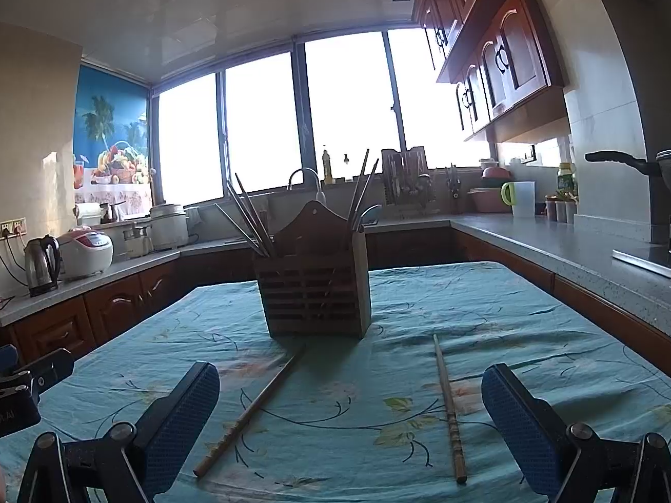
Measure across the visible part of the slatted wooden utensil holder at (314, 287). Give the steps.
Real size ≈ 19.0 cm
Edges: (306, 204), (315, 334)
Apparent size = √((315 − 306)² + (334 − 204)²) = 130 px
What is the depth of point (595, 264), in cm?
39.4
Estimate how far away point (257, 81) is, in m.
2.041
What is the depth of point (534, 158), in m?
1.411
